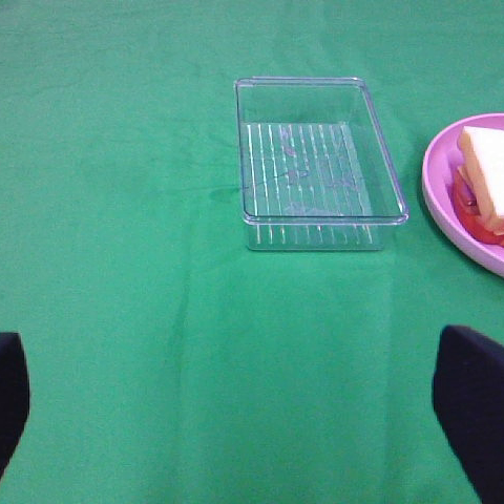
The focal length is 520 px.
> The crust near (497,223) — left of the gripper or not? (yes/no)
no
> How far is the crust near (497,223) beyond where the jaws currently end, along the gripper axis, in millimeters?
302 mm
